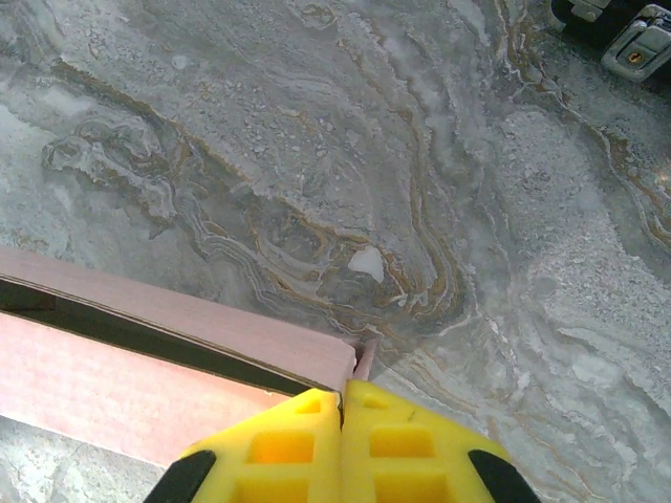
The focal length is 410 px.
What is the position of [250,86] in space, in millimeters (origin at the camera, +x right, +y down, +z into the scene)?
(-55, -104, 257)

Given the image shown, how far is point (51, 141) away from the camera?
26.8 centimetres

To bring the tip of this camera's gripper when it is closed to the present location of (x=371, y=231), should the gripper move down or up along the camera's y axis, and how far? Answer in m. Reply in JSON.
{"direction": "up", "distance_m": 0.048}

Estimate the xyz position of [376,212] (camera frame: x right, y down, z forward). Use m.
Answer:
(0.023, -0.023, 0.239)

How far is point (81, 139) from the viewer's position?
26.6 centimetres

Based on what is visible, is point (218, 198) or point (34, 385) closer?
point (34, 385)

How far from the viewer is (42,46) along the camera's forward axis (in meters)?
0.278

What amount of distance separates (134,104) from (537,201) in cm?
25.6

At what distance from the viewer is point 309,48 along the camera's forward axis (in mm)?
256

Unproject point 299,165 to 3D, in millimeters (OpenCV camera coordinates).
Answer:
(-23, -53, 247)

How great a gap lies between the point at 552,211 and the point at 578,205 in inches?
0.57

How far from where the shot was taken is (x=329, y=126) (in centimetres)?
24.8

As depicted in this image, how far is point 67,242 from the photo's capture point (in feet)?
0.848

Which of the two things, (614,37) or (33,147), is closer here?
(614,37)

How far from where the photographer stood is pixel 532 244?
0.227m

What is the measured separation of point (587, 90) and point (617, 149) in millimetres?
38

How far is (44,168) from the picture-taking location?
267 millimetres

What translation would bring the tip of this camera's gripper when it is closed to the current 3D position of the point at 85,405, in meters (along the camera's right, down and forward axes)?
(-0.067, 0.005, 0.012)

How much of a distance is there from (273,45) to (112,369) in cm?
22.4

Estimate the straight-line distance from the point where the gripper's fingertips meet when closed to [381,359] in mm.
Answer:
140

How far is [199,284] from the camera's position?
0.245m

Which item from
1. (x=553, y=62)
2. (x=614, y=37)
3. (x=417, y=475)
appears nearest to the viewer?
(x=417, y=475)

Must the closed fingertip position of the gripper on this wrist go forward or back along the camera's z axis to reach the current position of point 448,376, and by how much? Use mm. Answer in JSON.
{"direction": "forward", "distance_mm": 130}

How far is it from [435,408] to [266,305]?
110 millimetres

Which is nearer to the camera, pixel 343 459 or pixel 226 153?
pixel 343 459

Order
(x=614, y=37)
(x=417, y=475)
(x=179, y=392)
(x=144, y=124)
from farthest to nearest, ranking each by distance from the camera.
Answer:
(x=144, y=124) → (x=614, y=37) → (x=179, y=392) → (x=417, y=475)

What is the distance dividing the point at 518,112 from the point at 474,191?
0.053 metres
